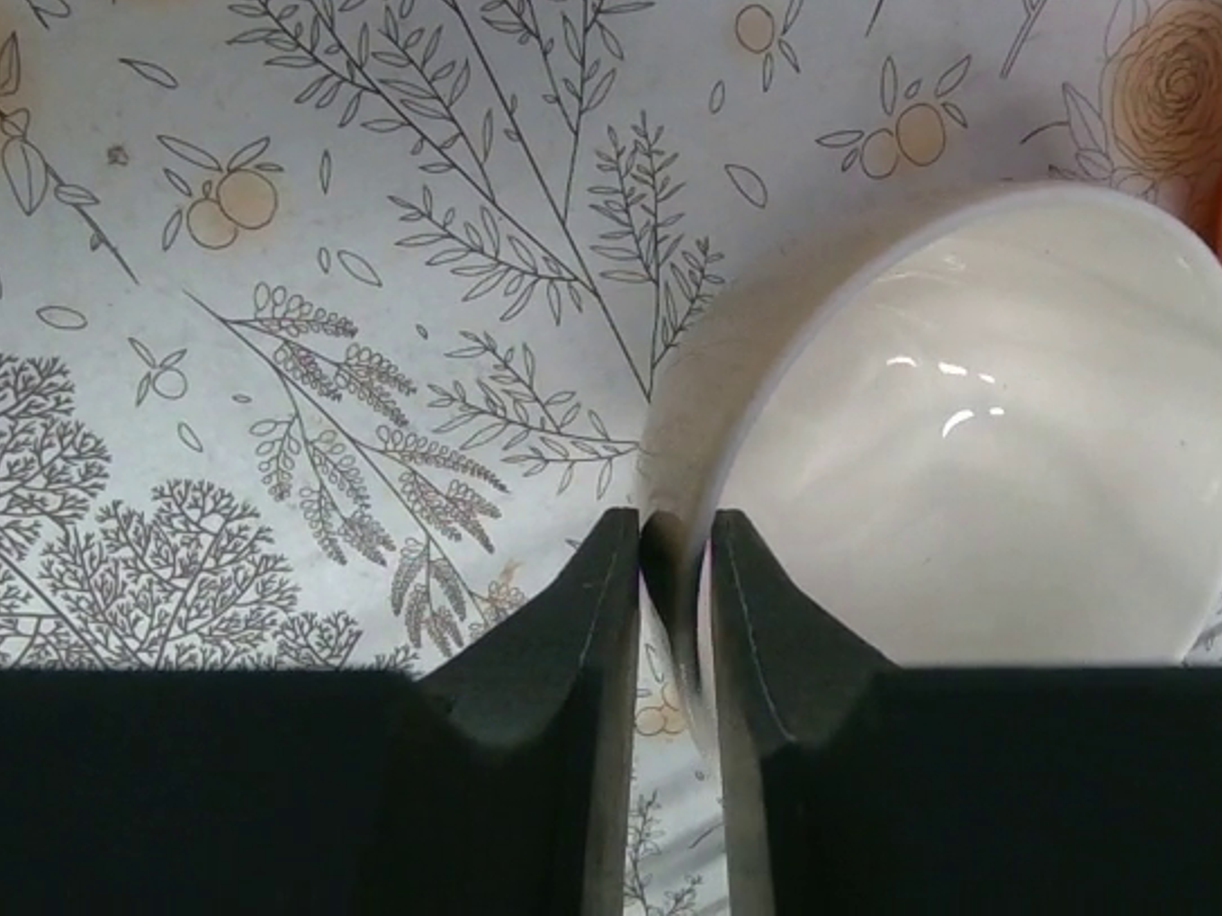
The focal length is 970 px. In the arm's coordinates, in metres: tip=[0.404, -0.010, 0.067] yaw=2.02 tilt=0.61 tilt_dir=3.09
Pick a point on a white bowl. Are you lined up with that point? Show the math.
White bowl: at (957, 399)
Spot straight below the gripper: (598, 391)
Error right in the image: about 0.063 m
Error up in the image: about 0.003 m
Image right, in the arm's axes = (cos(yaw), sin(yaw)) = (cos(2.02), sin(2.02)) = (-0.434, 0.901)
Image up, in the arm's axes = (-sin(yaw), cos(yaw)) = (-0.901, -0.434)
Move = error right * image right + error up * image up = 0.063 * (-0.434, 0.901) + 0.003 * (-0.901, -0.434) = (-0.030, 0.055) m
Target = tip + move = (0.404, -0.010) + (-0.030, 0.055) = (0.374, 0.045) m
Distance to move = sqrt((-0.030)^2 + 0.055^2) = 0.063 m
Lined up (within 0.02 m)? 0.063 >= 0.02, so no
